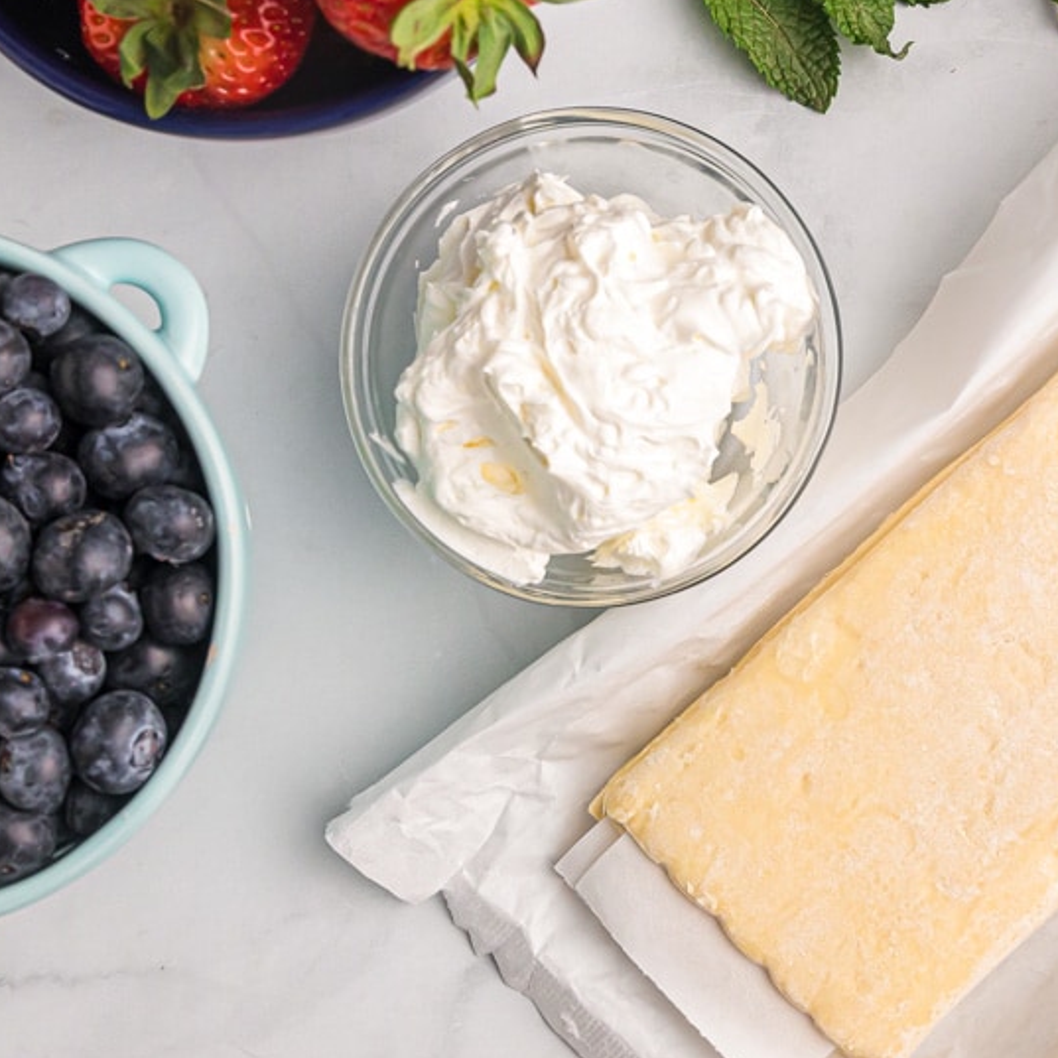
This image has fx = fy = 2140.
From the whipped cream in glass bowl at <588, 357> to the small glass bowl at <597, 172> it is 2.8in.
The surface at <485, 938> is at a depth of 18.3in.
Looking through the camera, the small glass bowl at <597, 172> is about 18.2in away.
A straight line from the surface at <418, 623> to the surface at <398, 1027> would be 3.5in long.
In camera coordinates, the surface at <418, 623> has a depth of 18.4in.
